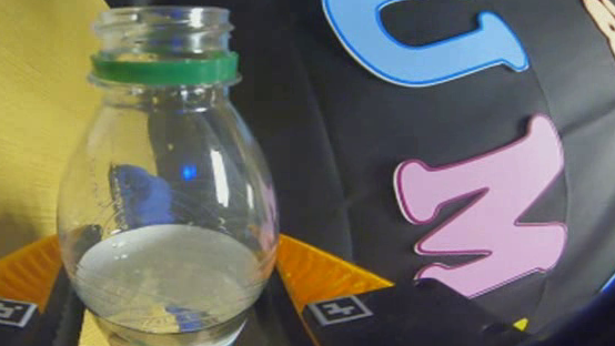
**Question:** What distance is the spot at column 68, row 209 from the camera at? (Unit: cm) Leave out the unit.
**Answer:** 7.8

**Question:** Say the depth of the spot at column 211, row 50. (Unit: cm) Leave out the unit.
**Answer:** 7.6

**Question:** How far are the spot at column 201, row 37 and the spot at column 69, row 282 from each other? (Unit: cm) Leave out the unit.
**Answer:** 9.1

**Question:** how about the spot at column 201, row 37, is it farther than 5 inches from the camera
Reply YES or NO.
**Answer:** NO

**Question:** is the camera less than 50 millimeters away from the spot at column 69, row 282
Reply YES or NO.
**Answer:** NO

